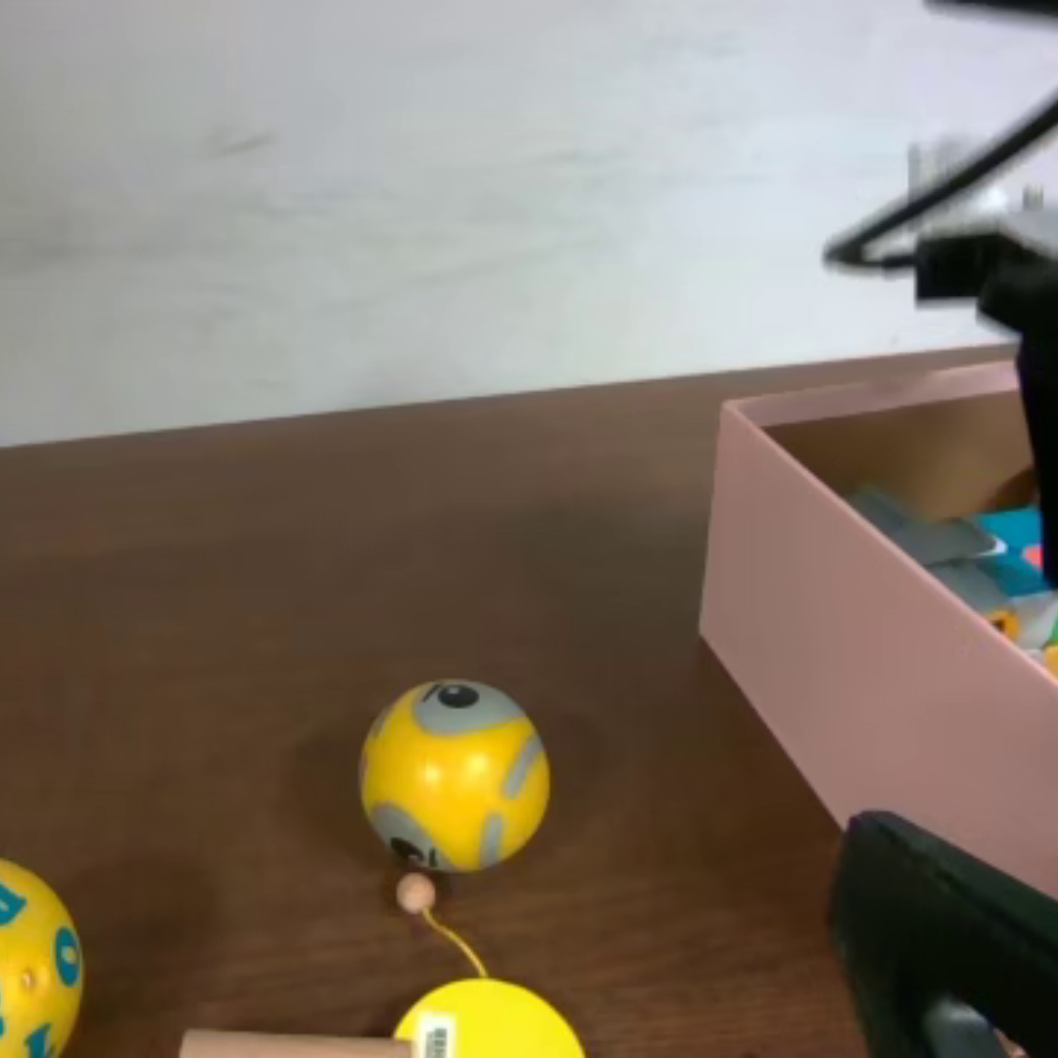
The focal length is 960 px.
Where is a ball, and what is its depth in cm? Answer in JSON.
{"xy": [454, 762], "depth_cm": 27.0}
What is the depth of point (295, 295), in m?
0.586
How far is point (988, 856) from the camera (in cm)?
23.2
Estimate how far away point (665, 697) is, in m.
0.361
